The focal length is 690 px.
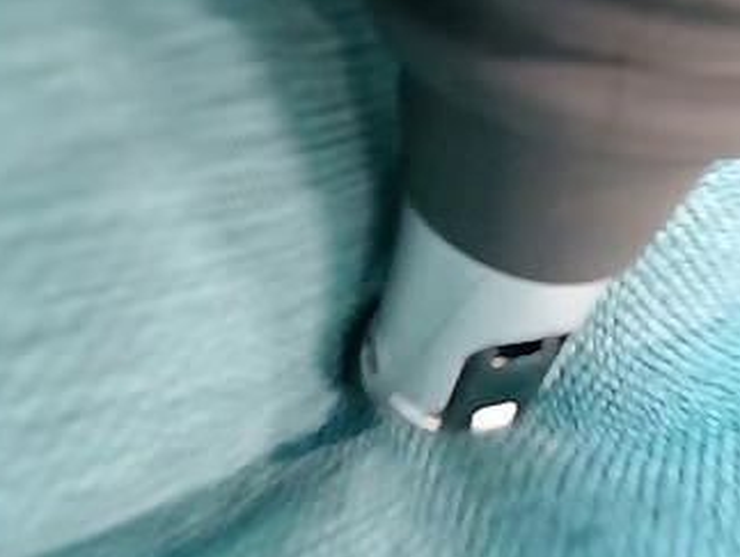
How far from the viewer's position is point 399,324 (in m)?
0.114

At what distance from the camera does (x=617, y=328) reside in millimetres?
126

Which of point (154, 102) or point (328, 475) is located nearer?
point (154, 102)

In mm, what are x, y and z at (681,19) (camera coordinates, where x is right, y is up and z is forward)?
(32, 27, 68)

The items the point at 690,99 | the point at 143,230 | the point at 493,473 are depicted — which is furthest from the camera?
the point at 493,473

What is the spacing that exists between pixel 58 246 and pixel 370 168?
0.156ft

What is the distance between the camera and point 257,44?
9.8 centimetres

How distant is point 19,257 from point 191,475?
4.1 cm

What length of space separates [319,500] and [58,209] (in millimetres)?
60

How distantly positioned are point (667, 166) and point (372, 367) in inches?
2.37

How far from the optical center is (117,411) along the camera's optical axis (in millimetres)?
94

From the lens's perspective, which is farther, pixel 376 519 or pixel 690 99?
pixel 376 519

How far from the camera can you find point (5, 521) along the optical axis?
89mm

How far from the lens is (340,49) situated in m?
0.106

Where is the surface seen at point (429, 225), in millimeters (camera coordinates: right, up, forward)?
(9, 8, 100)

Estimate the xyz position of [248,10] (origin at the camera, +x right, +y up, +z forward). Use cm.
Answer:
(-1.8, 3.9, 9.7)

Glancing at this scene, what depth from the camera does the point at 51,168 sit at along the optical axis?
8.3 cm

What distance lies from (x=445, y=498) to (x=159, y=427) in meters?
0.048

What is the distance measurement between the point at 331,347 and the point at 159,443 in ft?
0.100

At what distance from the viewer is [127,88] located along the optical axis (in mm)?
87

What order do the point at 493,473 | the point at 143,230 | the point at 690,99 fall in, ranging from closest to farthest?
the point at 690,99, the point at 143,230, the point at 493,473

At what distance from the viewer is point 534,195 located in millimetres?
88
